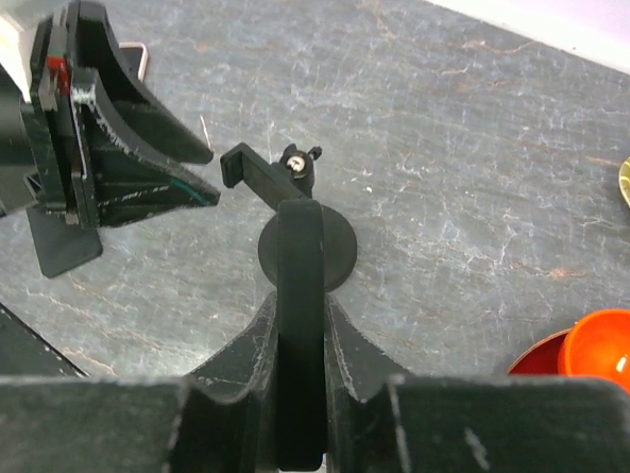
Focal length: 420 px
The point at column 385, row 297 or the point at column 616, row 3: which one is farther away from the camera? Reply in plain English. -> Between the point at column 616, row 3 and the point at column 385, row 297, the one that lies farther from the camera is the point at column 616, row 3.
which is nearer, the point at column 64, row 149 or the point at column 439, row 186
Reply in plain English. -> Depth-wise, of the point at column 64, row 149 and the point at column 439, row 186, the nearer is the point at column 64, row 149.
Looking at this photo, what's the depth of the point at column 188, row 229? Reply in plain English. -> Relative to the camera, the point at column 188, row 229 sits at a depth of 0.494m.
